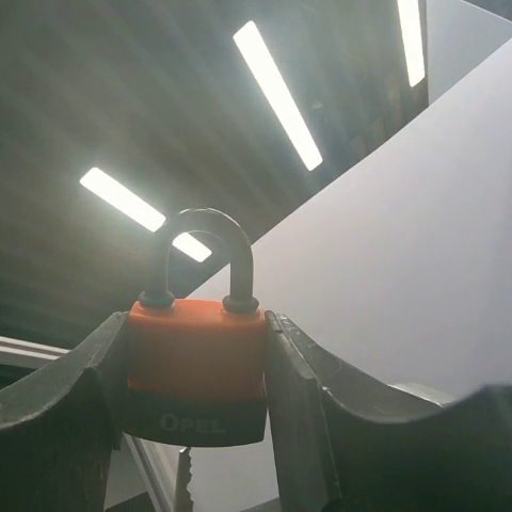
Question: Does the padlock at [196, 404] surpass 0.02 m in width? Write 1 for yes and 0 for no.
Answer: 1

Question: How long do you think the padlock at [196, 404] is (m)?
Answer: It comes to about 0.069 m.

